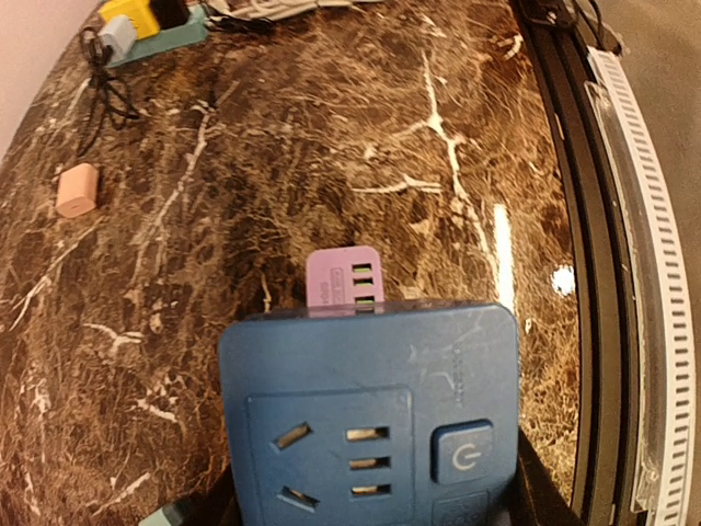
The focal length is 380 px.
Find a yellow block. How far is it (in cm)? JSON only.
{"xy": [151, 27], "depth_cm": 35.0}
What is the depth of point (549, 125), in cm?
30.0
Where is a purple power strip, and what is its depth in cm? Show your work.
Pixel: (344, 276)
Edge pixels: (307, 276), (381, 276)
Size in pixels = 381 - 307 = 74 px
Real size ≈ 4.8 cm
Depth = focal length * real size / size in pixels = 380 * 4.8 / 74 = 24.6 cm
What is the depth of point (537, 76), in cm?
32.1
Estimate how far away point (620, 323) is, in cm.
23.7
